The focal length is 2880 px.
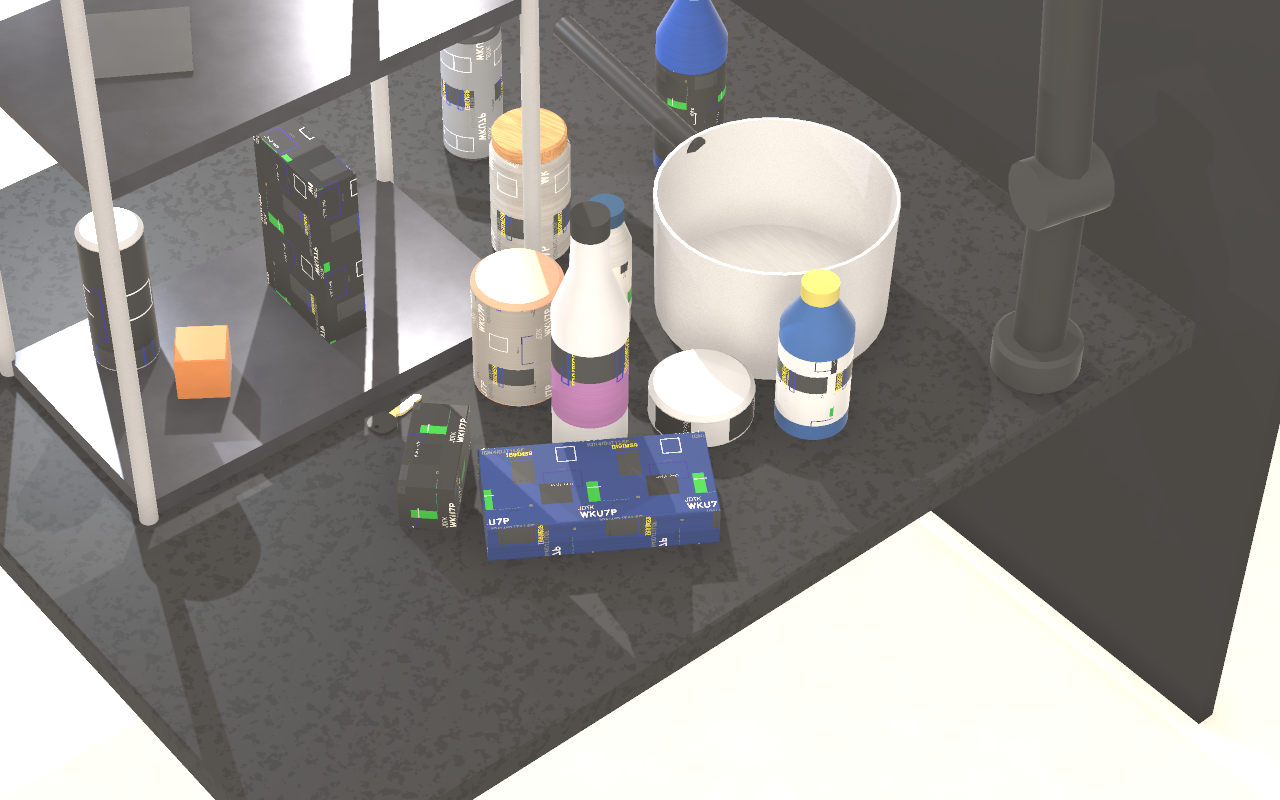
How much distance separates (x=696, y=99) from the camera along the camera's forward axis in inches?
96.53

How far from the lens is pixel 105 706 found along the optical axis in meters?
2.854

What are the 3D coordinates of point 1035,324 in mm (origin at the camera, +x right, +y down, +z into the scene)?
(315, -60, 2289)

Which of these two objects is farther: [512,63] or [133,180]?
[512,63]

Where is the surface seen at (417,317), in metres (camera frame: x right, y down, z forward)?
(-0.182, -0.068, 2.357)

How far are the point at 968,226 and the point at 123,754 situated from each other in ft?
3.244

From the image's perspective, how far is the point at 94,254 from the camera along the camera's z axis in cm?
221.6

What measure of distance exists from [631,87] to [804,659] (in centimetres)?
75.1

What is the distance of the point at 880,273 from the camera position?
90.96 inches

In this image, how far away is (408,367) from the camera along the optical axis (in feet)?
7.589

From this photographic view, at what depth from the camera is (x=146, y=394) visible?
90.01 inches

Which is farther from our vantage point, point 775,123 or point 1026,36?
point 1026,36

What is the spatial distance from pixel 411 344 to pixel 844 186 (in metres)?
0.389

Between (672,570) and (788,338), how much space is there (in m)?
0.203

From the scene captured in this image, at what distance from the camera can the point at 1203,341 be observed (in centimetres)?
258.9

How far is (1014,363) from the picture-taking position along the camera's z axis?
2305mm

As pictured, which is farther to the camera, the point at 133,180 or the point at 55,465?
the point at 55,465
